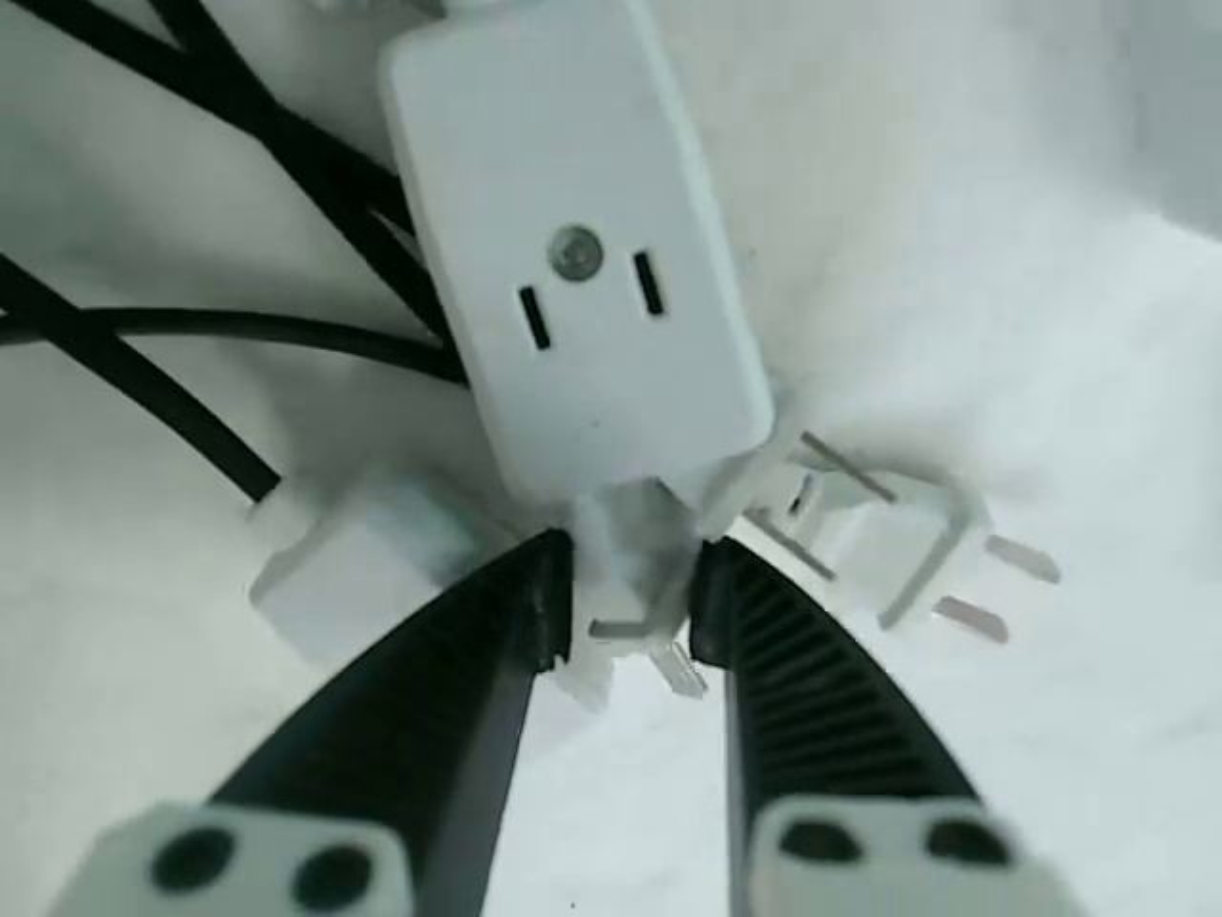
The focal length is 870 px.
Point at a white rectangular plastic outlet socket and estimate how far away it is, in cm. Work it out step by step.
Position in the image: (575, 247)
Edge pixels: (436, 283), (715, 201)
Span in the image = sqrt((715 - 436)**2 + (283 - 201)**2) = 291 px
Real span ~ 3.0 cm
Depth = focal length * real span / span in the image = 870 * 3.0 / 291 = 9.0 cm
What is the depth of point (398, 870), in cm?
7.2
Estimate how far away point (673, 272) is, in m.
0.09
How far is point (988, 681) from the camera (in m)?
0.14
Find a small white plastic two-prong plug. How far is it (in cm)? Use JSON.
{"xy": [634, 608], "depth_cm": 12.4}
